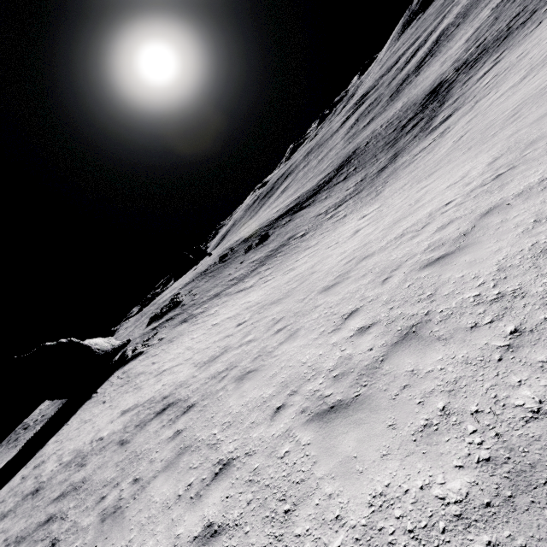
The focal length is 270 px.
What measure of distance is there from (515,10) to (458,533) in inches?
1863

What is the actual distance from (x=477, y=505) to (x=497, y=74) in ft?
101

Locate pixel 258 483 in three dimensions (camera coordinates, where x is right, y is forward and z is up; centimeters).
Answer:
(-22, 404, -310)

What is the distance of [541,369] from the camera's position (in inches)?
110

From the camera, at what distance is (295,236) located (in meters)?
30.7

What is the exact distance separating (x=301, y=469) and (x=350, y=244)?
1186 cm

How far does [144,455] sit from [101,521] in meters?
1.61

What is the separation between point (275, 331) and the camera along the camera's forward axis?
9.59 metres

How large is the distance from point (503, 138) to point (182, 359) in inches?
709

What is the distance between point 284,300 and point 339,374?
806 cm

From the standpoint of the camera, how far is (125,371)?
21125 mm

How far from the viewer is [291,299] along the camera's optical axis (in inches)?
476

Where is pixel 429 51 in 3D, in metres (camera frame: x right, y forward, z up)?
(30.44, 53.38, 43.28)

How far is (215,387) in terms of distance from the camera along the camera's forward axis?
28.3 feet

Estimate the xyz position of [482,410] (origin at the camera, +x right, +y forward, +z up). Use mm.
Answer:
(2167, 2836, -1422)

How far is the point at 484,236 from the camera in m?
5.72

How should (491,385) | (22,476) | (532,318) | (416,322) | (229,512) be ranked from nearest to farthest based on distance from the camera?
(491,385)
(532,318)
(229,512)
(416,322)
(22,476)

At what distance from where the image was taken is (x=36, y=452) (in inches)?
662

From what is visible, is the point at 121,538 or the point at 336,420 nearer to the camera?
the point at 336,420

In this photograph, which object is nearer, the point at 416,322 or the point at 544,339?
the point at 544,339

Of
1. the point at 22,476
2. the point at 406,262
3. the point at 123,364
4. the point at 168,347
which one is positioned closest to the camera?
the point at 406,262

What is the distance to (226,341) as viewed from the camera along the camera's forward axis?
510 inches

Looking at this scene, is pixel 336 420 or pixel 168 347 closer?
pixel 336 420
